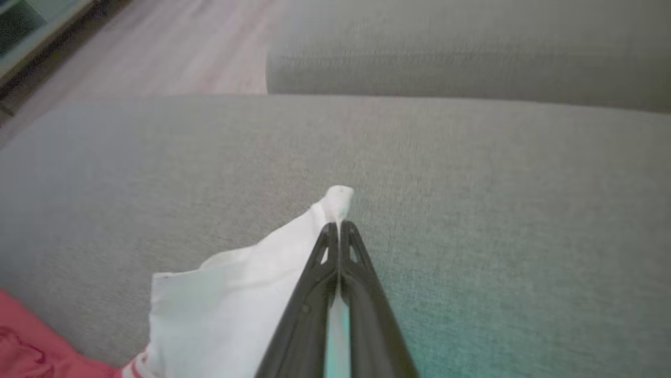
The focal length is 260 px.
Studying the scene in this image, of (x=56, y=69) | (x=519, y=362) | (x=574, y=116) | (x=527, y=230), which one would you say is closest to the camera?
(x=519, y=362)

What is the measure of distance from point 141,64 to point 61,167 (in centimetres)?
134.6

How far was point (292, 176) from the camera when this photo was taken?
18.9 cm

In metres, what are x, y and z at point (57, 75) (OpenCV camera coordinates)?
(-1.674, -0.809, 1.454)

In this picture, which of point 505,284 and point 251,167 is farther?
point 251,167

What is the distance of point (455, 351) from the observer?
115mm

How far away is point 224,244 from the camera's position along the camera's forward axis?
6.70 inches

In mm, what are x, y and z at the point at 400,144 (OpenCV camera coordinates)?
(47, -47, 186)

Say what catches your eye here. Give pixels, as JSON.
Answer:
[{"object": "white sleeve", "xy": [230, 305]}]

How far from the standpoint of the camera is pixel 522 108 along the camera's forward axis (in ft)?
0.601

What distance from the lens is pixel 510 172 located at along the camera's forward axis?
156 millimetres

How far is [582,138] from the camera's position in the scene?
161 mm

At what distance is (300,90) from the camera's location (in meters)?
0.377

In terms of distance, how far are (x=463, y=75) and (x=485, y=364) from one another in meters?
0.308

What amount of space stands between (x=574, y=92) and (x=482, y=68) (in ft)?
0.341

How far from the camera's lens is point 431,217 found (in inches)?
5.91

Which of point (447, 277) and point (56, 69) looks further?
point (56, 69)

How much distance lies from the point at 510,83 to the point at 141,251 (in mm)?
398
